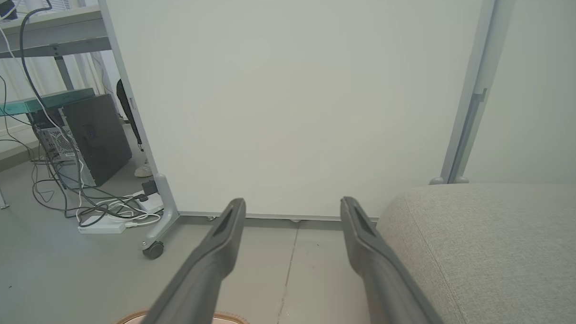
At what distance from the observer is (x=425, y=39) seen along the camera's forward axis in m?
0.578

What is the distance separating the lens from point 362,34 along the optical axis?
1.923 ft

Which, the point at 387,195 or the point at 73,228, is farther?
the point at 73,228

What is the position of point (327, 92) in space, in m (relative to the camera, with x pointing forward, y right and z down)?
(0.655, 0.108, -0.195)

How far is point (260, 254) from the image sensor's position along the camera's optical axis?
2.555ft

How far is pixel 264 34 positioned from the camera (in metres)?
0.607

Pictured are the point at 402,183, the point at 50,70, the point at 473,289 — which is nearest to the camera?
the point at 473,289

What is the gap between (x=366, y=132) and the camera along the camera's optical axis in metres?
0.692

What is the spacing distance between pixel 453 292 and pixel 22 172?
236.3cm

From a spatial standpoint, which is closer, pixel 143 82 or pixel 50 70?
pixel 143 82

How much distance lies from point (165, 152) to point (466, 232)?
2.712ft

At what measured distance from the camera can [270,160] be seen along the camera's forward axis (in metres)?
0.765

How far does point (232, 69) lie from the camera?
2.145 feet

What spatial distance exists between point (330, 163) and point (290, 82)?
0.278 metres

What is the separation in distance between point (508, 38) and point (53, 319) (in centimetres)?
137.6

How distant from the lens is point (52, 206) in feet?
3.666

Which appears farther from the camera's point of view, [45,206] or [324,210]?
[45,206]

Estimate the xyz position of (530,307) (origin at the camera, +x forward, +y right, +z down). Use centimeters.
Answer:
(21.3, 23.6, 14.2)

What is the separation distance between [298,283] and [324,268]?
0.095 m

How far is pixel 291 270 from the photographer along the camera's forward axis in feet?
2.326

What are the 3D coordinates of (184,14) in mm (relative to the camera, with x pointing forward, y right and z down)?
(603, -269, -384)

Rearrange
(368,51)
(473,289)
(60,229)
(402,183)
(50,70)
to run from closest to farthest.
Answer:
(473,289) → (368,51) → (402,183) → (60,229) → (50,70)

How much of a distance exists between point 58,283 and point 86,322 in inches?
9.10
